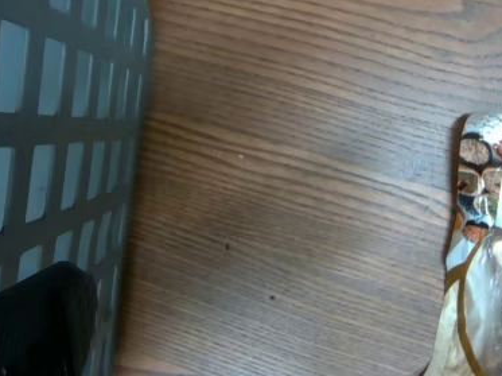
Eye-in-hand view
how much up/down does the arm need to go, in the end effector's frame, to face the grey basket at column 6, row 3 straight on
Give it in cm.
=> That's 5.1cm up, gripper frame.
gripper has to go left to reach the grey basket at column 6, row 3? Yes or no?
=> yes
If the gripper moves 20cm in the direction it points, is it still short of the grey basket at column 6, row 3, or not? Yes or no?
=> no
